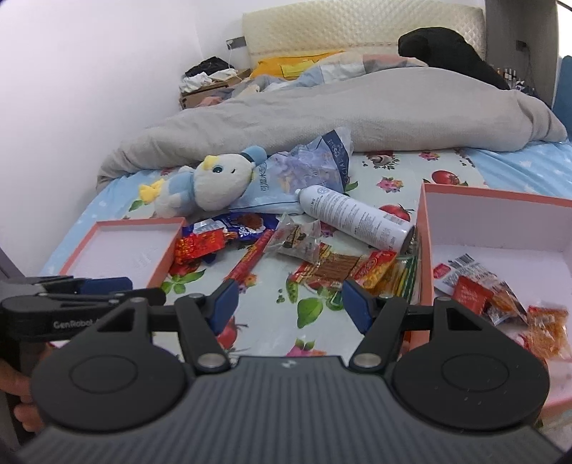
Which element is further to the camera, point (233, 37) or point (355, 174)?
point (233, 37)

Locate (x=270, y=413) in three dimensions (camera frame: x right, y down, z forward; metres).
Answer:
(-0.004, 0.037, 0.040)

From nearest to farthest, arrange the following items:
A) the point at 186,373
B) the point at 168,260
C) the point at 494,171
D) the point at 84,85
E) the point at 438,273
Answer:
the point at 186,373
the point at 438,273
the point at 168,260
the point at 494,171
the point at 84,85

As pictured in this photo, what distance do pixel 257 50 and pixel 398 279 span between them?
6.572 feet

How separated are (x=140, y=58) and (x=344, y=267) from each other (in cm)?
177.0

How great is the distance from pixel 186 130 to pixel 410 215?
2.256 ft

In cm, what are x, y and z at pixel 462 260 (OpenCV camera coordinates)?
(27.1, 6.4, 35.3)

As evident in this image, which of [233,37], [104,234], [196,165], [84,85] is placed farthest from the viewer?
[233,37]

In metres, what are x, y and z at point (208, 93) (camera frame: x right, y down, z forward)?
(-0.580, -0.900, 1.669)

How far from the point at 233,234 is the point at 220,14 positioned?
2122 mm

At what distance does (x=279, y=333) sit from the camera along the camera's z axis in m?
0.33

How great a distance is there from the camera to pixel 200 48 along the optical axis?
6.103 ft

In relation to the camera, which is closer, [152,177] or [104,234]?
[104,234]

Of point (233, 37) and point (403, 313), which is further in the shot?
point (233, 37)

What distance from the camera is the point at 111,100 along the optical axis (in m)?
1.14

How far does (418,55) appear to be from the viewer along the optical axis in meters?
0.95

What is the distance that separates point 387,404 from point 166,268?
18.46 inches

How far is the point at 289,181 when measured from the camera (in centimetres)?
52.4

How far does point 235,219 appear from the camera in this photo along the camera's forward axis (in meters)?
0.52

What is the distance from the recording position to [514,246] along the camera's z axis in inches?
13.26

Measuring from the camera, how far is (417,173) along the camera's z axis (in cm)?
54.5

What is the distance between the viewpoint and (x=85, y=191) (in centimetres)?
104.7

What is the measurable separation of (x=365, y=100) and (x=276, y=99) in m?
0.30
